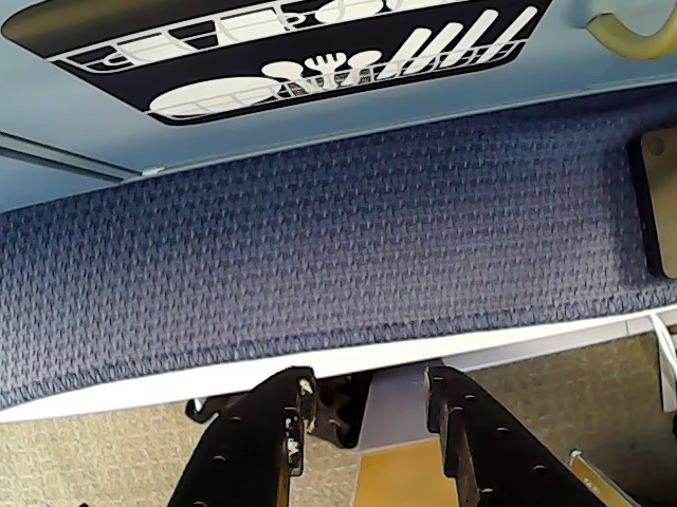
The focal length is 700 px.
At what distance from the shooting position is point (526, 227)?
0.864 feet

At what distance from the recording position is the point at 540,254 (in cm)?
26.5

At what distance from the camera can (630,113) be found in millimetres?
256

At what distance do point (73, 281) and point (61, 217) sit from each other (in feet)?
0.086

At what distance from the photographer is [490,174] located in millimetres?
261

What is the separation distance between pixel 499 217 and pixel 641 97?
0.231ft

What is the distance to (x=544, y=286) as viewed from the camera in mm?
266

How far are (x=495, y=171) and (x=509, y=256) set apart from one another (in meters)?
0.033

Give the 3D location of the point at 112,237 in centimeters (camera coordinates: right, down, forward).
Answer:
(-9.8, -0.5, 26.9)

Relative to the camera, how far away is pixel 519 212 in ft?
0.862

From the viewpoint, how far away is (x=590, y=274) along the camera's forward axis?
0.870 ft

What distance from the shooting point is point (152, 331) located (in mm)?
273

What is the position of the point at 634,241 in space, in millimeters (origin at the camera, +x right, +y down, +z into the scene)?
(105, -3, 263)

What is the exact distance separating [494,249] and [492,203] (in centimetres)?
1.8

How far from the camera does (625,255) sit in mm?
264

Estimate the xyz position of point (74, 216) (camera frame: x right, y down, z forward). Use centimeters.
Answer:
(-11.4, -1.3, 26.8)

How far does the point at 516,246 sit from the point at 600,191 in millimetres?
38

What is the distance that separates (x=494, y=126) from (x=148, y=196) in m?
0.136
